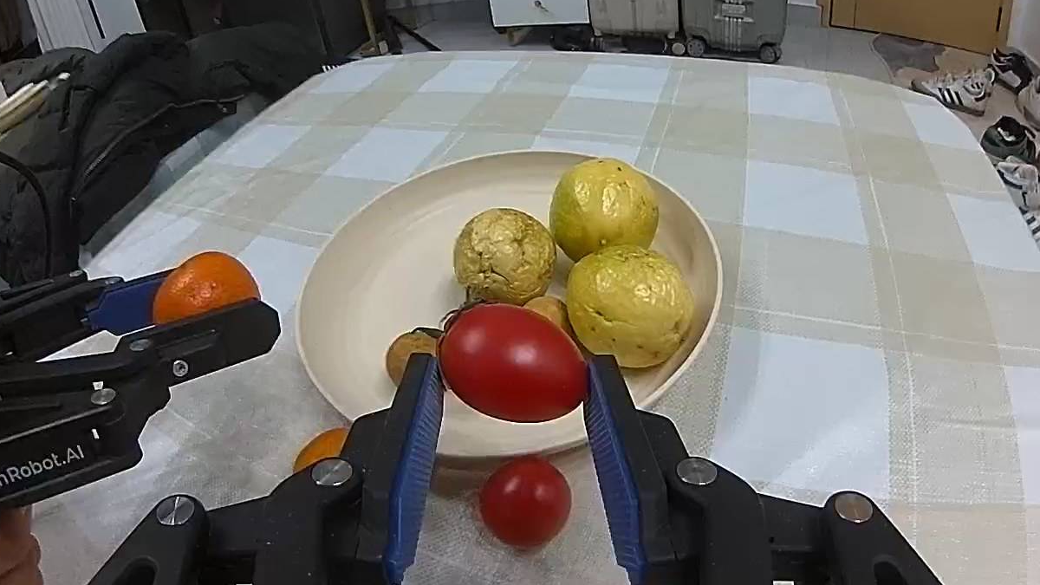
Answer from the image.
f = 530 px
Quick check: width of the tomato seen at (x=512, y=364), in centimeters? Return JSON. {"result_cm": 3.2}
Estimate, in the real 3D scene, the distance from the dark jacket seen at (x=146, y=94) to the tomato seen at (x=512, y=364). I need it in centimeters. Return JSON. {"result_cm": 84.9}
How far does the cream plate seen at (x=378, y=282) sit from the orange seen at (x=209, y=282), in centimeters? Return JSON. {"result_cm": 12.7}
